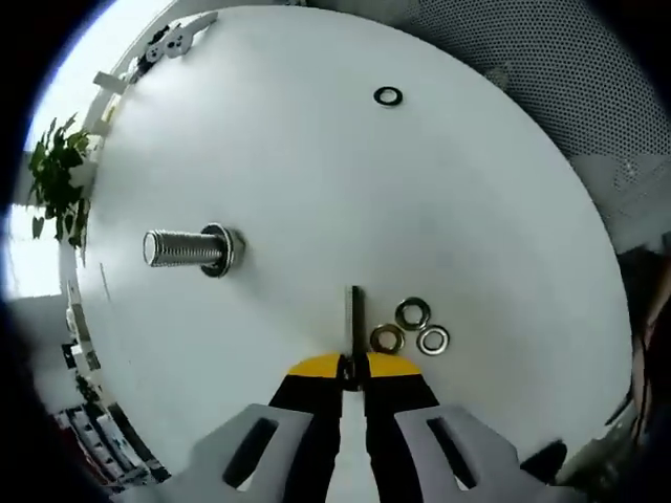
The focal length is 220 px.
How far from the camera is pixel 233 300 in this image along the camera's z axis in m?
0.14

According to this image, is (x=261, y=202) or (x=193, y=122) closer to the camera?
(x=261, y=202)

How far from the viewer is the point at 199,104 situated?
0.16m

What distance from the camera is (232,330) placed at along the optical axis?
5.62 inches

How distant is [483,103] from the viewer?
4.14 inches

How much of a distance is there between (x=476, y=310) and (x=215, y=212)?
0.627ft

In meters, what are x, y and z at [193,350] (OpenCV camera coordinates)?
(-0.146, 0.088, 0.154)

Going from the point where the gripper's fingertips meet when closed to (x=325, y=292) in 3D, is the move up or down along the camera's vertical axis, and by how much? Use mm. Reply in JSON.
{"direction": "up", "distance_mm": 29}

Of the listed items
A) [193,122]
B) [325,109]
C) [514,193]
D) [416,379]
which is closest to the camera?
[416,379]

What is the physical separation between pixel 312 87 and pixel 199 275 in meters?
0.17

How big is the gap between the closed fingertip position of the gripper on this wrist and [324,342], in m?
0.01

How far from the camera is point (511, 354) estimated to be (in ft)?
0.34

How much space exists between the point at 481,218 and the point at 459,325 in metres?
0.06

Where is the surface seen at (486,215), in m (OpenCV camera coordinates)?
(0.079, -0.023, 0.109)

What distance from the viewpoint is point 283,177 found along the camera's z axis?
5.24 inches

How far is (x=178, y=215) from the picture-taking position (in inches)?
6.16

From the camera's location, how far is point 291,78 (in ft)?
0.44

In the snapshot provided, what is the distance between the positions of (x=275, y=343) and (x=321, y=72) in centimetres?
20.3

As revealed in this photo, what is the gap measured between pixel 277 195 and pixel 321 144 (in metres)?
0.04

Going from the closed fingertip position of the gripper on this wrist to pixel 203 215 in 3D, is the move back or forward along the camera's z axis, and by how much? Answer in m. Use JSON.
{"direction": "forward", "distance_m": 0.024}

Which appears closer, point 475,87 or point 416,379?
point 416,379

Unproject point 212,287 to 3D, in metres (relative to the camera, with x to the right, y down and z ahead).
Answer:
(-0.107, 0.025, 0.146)

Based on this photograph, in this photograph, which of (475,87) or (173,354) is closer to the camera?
(475,87)

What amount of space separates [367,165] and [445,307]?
0.09m

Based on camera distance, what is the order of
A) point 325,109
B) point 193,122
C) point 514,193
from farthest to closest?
1. point 193,122
2. point 325,109
3. point 514,193

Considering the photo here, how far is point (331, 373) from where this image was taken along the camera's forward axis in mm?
83

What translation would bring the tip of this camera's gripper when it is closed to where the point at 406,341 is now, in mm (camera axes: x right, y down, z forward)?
(35, -1, -6)
